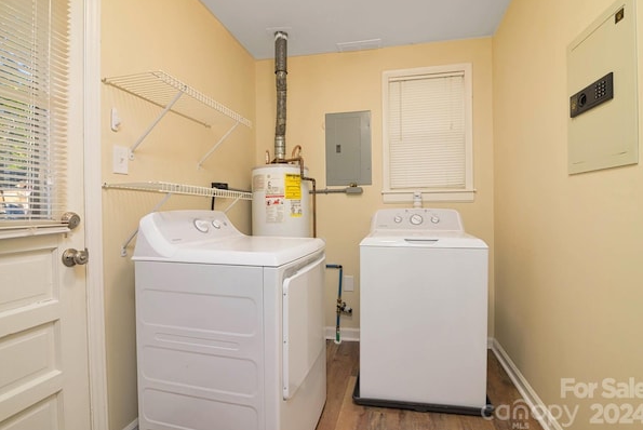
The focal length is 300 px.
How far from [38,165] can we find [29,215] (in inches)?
7.0

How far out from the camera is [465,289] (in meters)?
1.52

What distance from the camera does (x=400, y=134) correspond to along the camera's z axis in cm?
246

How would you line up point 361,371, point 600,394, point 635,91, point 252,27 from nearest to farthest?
point 635,91, point 600,394, point 361,371, point 252,27

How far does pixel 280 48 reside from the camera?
2.30 metres

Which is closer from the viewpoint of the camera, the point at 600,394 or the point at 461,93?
the point at 600,394

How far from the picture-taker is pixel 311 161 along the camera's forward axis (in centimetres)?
260

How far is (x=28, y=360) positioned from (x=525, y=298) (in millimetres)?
2285

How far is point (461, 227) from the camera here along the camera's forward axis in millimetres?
2037

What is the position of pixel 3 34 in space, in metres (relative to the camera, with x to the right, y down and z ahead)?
(-1.01, -0.58, 0.95)

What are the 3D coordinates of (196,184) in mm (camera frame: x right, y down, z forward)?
(-793, -197, 1892)

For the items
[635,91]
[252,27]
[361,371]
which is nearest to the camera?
[635,91]

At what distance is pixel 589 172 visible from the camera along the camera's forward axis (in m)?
1.11

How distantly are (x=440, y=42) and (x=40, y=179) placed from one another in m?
2.67

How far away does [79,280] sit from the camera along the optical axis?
120 centimetres

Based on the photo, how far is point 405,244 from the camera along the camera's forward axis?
5.20 feet

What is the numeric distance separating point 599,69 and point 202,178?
79.7 inches

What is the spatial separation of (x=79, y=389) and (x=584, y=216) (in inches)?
82.7

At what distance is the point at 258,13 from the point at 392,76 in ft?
3.70

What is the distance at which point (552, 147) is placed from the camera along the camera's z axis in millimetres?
1379

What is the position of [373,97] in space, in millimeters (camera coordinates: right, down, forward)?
(441, -991, 2478)

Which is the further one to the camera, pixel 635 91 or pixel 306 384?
pixel 306 384

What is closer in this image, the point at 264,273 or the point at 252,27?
the point at 264,273
